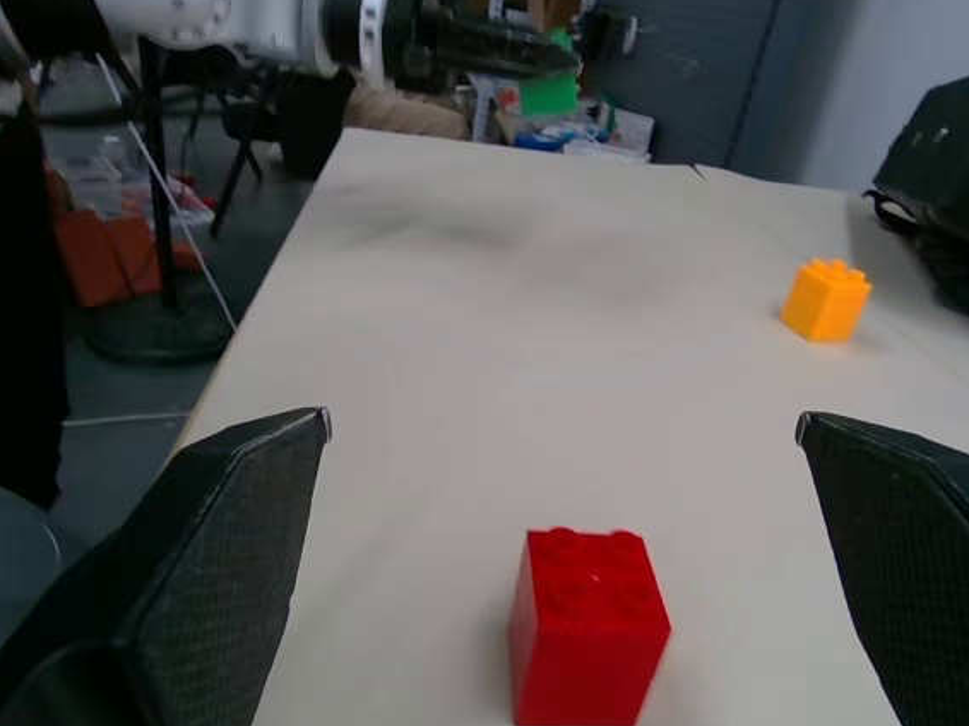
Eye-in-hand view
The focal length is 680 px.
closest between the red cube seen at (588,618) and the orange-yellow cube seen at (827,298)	The red cube
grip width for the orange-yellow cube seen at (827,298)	4 centimeters
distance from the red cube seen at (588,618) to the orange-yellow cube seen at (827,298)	31 centimeters
